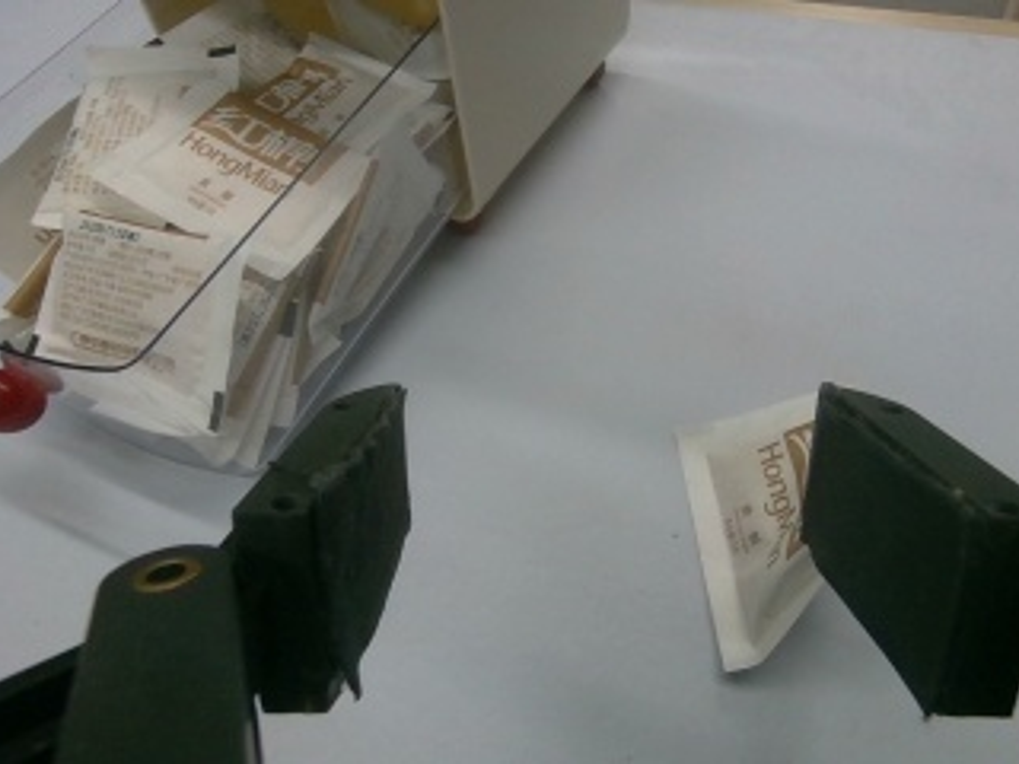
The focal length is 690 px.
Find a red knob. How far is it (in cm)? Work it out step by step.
Pixel: (4, 396)
Edge pixels: (6, 367), (6, 431)
Span in pixels = 431 - 367 = 64 px
True span: about 1.7 cm
Depth = focal length * true span / span in pixels = 690 * 1.7 / 64 = 18.3 cm
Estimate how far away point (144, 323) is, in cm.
17.8
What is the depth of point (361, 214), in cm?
19.4
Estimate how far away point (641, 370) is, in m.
0.214
